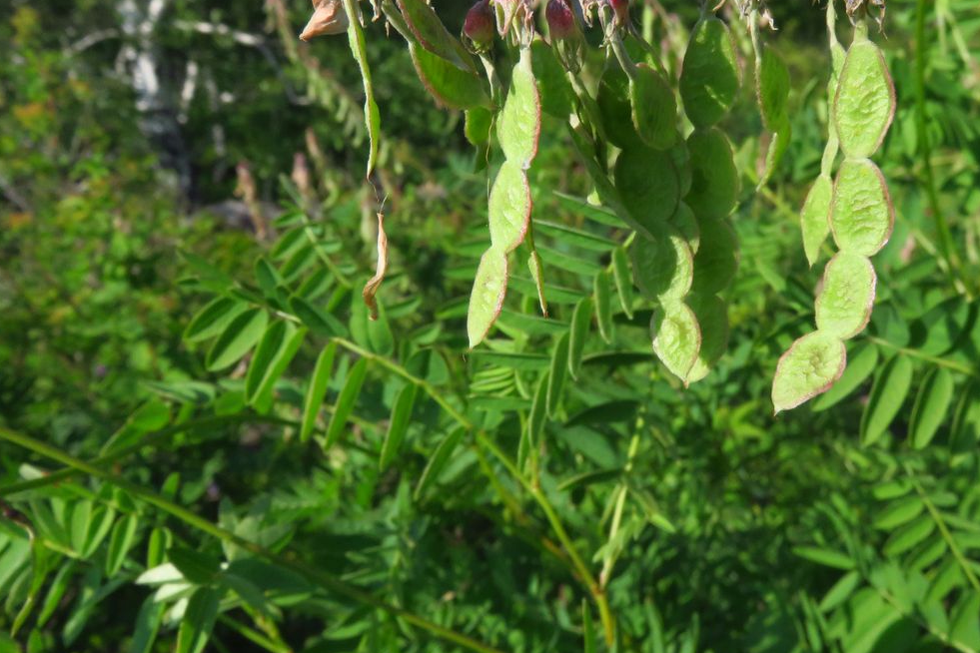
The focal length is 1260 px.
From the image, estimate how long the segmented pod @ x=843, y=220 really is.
31 mm

